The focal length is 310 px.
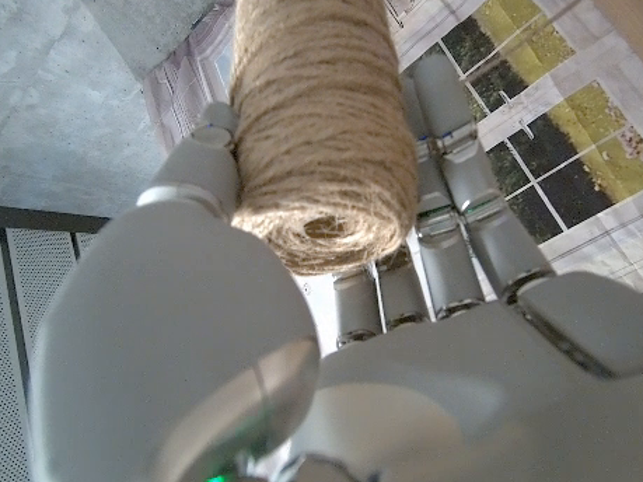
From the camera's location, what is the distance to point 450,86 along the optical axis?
0.109 metres

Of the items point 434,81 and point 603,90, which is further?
point 603,90

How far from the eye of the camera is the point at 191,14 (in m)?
0.869

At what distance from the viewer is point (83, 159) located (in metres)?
1.123

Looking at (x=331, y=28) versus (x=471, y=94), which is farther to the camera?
(x=471, y=94)

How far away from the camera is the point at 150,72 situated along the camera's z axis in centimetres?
95.1

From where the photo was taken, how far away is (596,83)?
403 mm

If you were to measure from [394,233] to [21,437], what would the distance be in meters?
1.316

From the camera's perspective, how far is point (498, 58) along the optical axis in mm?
467

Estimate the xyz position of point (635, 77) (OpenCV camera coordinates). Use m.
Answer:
(0.407, -0.194, 0.385)

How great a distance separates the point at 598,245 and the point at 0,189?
1584 mm

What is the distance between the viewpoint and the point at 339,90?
91 mm

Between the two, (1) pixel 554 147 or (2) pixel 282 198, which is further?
(1) pixel 554 147

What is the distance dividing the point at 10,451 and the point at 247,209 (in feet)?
4.231

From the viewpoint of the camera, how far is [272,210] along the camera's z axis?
0.090 m

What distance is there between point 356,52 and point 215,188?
0.056 metres

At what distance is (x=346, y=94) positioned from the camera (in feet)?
0.298

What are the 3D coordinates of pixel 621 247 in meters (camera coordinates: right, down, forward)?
(0.381, 0.008, 0.373)

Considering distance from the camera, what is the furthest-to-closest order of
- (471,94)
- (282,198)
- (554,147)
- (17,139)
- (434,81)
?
(17,139), (471,94), (554,147), (434,81), (282,198)

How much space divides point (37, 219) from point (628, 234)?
5.464 feet

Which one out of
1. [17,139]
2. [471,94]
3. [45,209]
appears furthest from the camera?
[45,209]

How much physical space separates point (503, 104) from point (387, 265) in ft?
1.498

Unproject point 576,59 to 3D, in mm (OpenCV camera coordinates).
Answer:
(353, -230, 417)
